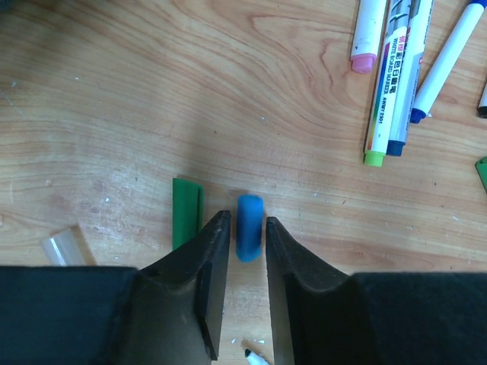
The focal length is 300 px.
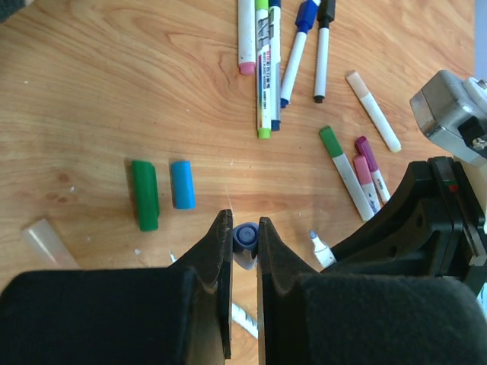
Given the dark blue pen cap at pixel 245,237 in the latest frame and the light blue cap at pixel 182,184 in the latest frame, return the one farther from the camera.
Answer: The light blue cap.
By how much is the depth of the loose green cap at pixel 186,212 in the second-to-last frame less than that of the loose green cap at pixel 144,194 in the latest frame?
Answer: 3.3 cm.
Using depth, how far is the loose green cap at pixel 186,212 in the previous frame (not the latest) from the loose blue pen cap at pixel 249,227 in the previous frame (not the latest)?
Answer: 3.1 cm.
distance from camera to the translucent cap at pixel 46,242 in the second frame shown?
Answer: 14.5 cm.
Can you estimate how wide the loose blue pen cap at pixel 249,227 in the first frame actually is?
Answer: 1.2 cm.
